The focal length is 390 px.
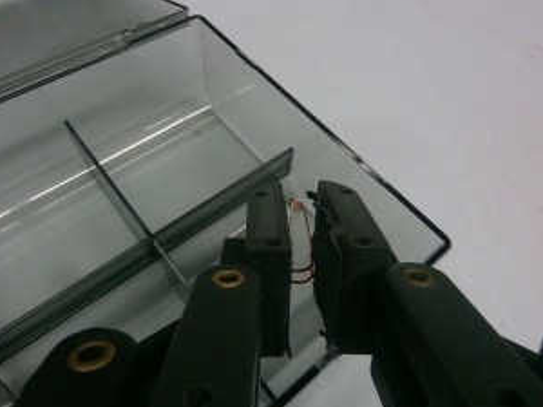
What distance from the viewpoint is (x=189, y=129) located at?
17.7 centimetres

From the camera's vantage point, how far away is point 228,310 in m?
0.06

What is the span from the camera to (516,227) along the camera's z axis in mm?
171

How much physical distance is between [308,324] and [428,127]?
117 millimetres

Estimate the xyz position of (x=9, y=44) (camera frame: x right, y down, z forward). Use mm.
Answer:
(-131, -80, 192)

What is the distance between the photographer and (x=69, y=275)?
13.9 centimetres

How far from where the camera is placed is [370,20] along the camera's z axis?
234 millimetres

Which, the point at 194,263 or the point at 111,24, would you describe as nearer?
the point at 194,263

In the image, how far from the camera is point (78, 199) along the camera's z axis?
0.504 ft

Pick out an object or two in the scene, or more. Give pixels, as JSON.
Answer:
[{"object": "box", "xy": [104, 167]}]

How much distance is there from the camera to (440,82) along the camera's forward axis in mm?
213

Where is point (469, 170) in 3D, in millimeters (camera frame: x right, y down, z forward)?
(92, -15, 184)

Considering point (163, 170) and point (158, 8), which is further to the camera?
point (158, 8)

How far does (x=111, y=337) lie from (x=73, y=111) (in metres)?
0.12

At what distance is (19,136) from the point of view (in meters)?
0.16

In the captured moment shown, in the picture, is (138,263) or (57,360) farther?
(138,263)

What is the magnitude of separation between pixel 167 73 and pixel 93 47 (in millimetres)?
37

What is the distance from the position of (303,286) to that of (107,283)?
68 millimetres
